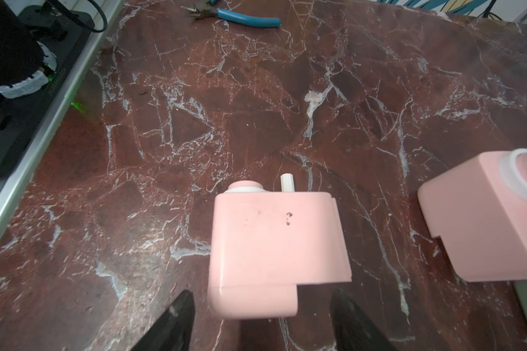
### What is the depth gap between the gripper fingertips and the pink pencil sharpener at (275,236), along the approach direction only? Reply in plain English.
Ignoring sideways offset, the pink pencil sharpener at (275,236) is ahead of the fingertips along the tool axis by 0.028 meters.

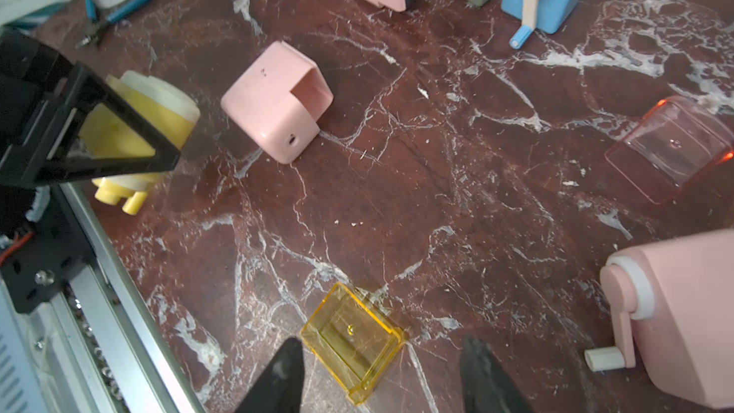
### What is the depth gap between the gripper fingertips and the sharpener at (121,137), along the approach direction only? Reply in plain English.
Ignoring sideways offset, the sharpener at (121,137) is ahead of the fingertips along the tool axis by 0.153 meters.

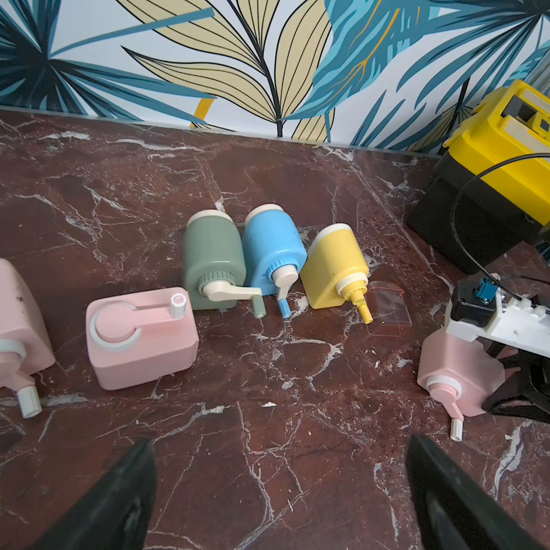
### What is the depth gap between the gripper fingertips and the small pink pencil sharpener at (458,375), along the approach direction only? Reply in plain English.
Ignoring sideways offset, the small pink pencil sharpener at (458,375) is ahead of the fingertips along the tool axis by 0.189 meters.

